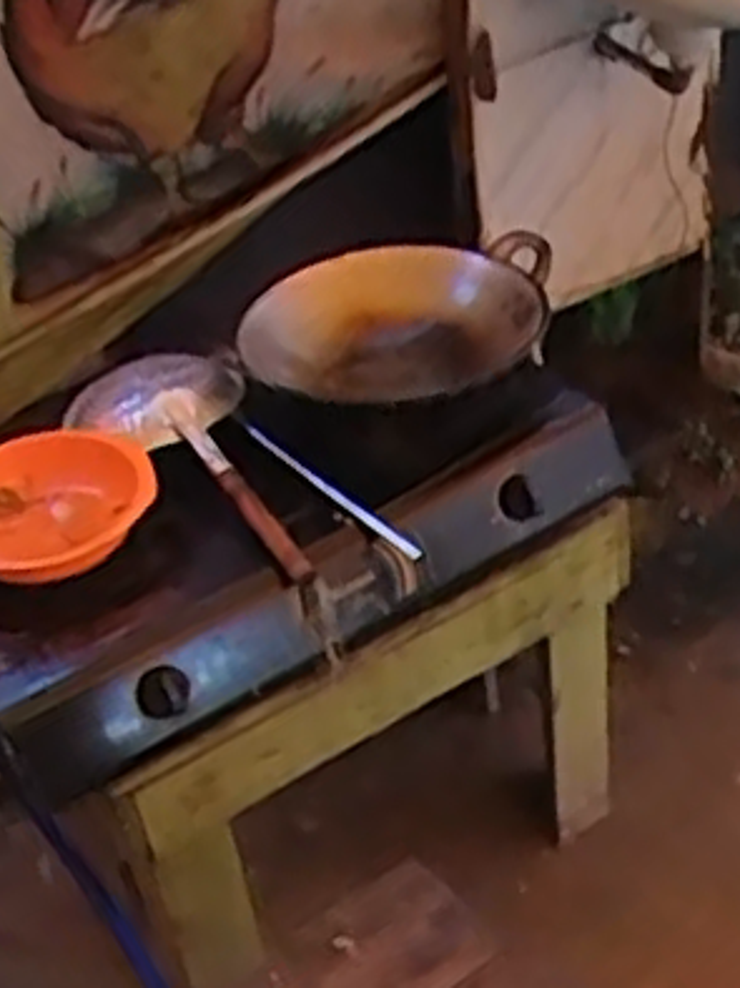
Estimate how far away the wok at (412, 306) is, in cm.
161.5
